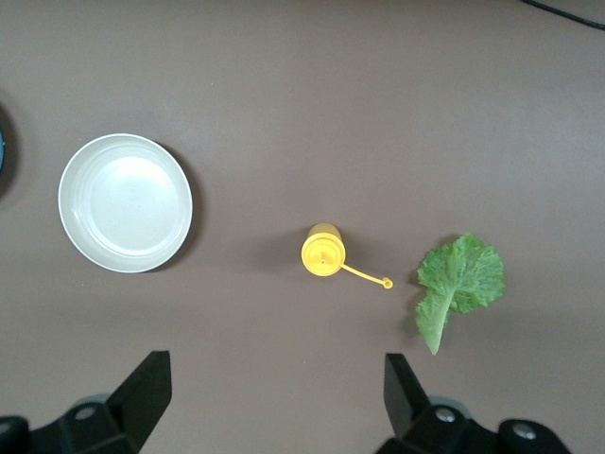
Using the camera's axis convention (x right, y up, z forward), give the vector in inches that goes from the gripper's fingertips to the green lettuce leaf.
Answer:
(8.9, -0.1, 13.4)
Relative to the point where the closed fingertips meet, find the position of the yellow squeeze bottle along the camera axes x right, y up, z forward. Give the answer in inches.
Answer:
(1.2, 1.3, 8.5)
